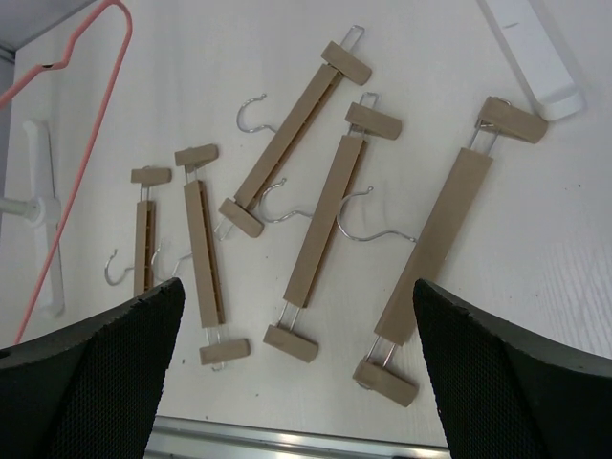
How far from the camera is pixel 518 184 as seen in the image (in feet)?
1.069

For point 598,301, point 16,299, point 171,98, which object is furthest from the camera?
point 16,299

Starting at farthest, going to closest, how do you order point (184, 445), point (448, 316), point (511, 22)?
1. point (184, 445)
2. point (511, 22)
3. point (448, 316)

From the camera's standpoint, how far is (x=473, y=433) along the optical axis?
0.316 feet

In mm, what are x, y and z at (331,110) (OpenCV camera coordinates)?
(29, -138, 422)

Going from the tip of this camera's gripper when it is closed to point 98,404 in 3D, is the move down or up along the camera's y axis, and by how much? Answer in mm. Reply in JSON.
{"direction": "down", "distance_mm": 20}

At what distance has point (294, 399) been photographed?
39.6 centimetres

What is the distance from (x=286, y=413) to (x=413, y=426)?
134mm

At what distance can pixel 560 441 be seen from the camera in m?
0.065

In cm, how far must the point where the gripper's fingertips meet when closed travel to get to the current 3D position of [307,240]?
25.1

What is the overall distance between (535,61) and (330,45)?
7.85 inches

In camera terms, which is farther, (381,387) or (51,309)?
(51,309)

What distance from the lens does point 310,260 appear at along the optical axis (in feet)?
1.294

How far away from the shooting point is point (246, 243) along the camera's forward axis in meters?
0.451

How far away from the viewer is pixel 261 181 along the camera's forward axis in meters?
0.439

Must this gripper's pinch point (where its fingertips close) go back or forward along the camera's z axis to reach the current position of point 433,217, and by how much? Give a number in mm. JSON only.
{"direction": "forward", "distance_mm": 190}

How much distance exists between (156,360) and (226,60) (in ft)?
1.574

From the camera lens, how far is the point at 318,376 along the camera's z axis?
387mm

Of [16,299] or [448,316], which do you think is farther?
[16,299]

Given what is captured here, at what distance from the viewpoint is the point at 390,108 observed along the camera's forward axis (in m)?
0.390

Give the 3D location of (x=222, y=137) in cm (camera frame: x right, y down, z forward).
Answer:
(-11.0, -12.6, 49.2)

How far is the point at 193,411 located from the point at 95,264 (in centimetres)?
28.6

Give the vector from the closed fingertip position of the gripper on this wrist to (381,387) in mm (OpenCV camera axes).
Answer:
(72, 122, 192)

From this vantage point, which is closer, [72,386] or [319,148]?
[72,386]

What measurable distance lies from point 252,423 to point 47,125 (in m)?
0.665

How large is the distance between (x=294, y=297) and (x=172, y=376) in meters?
0.212

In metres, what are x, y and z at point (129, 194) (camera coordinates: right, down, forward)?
(-0.267, -0.058, 0.565)
